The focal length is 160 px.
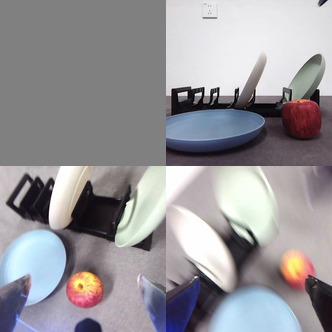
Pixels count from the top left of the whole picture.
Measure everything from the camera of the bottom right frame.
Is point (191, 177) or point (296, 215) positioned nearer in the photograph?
point (296, 215)

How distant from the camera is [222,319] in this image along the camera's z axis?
92 mm

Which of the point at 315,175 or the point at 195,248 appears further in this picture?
the point at 315,175

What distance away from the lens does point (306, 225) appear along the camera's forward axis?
44.3 centimetres

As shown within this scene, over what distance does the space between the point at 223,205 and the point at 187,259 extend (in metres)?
0.223

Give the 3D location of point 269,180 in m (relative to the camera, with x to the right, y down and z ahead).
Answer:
(0.076, -0.248, 0.570)

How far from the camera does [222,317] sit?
0.092 meters

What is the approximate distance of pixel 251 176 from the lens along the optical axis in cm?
37.6

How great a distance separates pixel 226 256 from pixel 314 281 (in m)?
0.229

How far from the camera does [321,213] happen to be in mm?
444

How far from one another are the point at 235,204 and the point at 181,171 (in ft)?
1.450

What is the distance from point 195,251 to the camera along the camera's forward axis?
0.441 meters

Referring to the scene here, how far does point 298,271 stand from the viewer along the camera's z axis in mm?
330

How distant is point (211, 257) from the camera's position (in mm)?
424

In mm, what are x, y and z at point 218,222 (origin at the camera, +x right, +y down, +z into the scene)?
(-107, -93, 562)

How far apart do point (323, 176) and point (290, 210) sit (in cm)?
15.6

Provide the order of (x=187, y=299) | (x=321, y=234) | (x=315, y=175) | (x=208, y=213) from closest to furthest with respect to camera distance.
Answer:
1. (x=187, y=299)
2. (x=321, y=234)
3. (x=315, y=175)
4. (x=208, y=213)
